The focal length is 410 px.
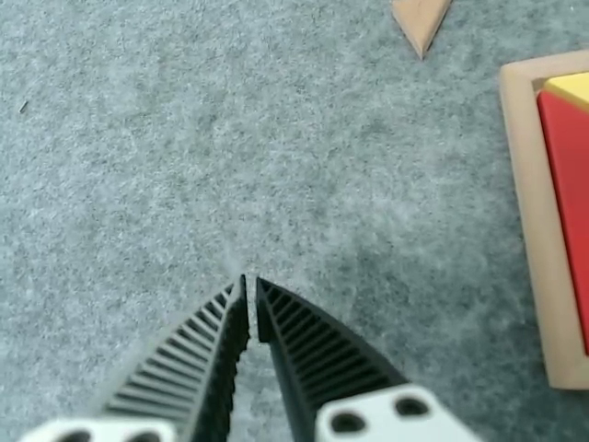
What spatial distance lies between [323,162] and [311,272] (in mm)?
49

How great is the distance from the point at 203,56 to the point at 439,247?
0.158 metres

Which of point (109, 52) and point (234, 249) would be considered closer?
point (234, 249)

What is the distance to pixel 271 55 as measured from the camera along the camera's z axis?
0.685 feet

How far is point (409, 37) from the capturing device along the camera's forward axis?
0.607 feet

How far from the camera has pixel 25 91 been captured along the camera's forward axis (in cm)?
26.9

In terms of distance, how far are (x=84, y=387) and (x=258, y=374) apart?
0.086 m

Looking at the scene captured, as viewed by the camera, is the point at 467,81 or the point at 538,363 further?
the point at 467,81

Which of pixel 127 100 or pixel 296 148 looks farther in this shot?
pixel 127 100

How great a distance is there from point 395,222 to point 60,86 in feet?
0.736

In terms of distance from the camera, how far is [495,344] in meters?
0.139

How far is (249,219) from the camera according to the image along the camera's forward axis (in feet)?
0.608

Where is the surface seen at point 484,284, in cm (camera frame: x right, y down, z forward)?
(6.7, 2.1, 14.6)

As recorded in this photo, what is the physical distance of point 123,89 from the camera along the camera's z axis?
0.238 metres

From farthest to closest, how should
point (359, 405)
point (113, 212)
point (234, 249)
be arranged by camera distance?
1. point (113, 212)
2. point (234, 249)
3. point (359, 405)

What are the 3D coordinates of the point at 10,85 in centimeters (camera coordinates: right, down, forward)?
(-18.8, -9.3, 27.7)

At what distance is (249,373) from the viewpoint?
16.4 cm

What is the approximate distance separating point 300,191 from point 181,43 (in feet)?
0.395

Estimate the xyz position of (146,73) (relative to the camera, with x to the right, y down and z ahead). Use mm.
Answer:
(-83, -85, 236)

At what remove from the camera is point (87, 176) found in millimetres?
228

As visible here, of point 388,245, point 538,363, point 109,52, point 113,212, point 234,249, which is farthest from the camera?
point 109,52

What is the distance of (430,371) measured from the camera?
0.143m

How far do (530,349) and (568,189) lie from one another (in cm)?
5.5
